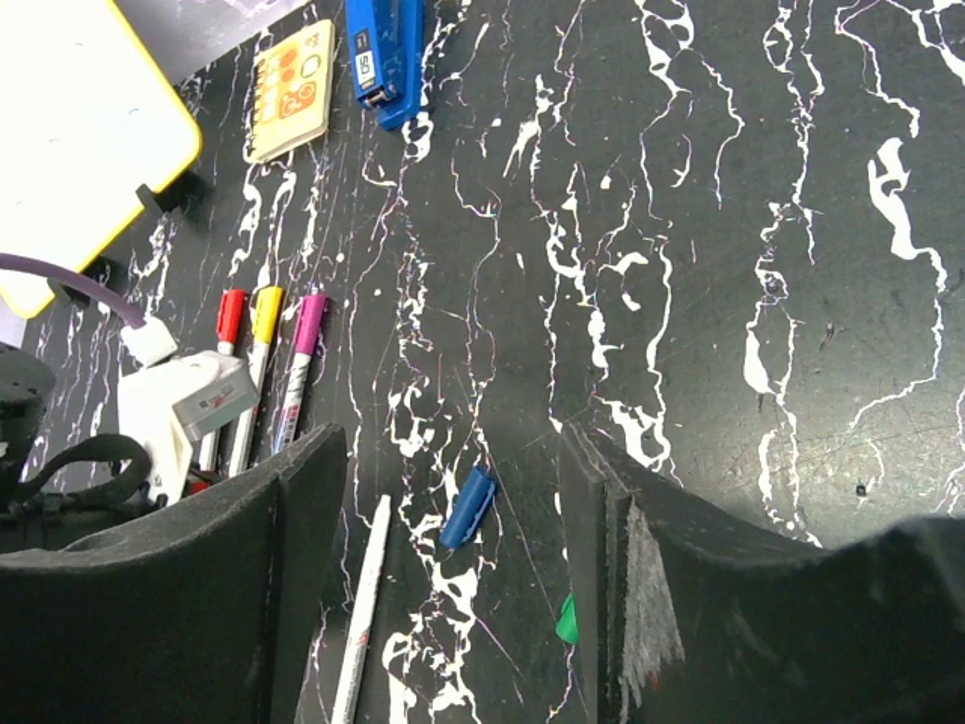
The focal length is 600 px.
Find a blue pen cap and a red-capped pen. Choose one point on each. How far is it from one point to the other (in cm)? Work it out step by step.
Blue pen cap: pixel (477, 493), depth ≈ 29.3 cm
Red-capped pen: pixel (232, 302), depth ≈ 44.2 cm
Offset across the image ≈ 21.5 cm
Depth offset = 44.2 − 29.3 = 14.9 cm
Straight-line distance = √(offset across the image² + depth offset²) = √(21.5² + 14.9²) = 26.2 cm
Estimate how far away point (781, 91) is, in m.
0.266
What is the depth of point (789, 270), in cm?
24.7
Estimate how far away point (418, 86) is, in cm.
39.6
